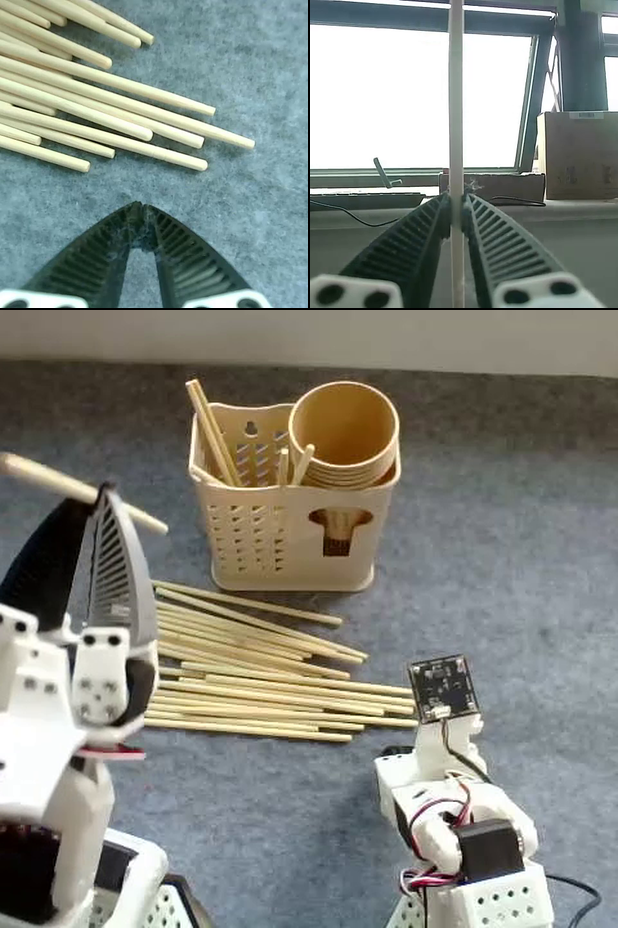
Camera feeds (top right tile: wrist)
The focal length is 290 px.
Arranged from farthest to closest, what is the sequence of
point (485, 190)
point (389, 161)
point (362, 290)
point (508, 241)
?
point (389, 161), point (485, 190), point (508, 241), point (362, 290)

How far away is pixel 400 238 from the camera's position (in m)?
0.10

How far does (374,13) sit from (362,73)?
155 millimetres

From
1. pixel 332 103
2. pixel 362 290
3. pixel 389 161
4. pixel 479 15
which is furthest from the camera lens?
pixel 389 161

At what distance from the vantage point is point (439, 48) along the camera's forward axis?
78.5cm

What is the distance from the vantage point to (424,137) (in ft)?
2.83

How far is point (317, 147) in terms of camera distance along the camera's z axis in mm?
797

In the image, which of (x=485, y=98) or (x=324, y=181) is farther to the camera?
(x=485, y=98)

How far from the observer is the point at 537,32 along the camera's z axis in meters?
0.74

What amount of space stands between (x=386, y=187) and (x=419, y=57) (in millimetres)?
370

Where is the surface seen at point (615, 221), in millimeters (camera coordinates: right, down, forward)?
(288, 129, 556)

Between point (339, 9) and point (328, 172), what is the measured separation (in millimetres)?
420

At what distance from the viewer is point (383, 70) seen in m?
0.78

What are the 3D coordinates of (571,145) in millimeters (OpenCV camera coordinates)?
(222, -18, 601)

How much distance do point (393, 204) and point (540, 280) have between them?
0.42 metres

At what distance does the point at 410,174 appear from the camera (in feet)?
2.80

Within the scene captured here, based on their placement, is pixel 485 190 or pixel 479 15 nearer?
pixel 485 190

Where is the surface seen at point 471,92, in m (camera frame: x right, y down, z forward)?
(0.024, -0.183, 0.863)

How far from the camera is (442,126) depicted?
0.87 m

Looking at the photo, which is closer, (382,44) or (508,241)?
(508,241)

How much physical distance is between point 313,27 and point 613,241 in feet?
2.68

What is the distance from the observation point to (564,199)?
0.59 m

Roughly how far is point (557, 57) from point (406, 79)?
403 mm
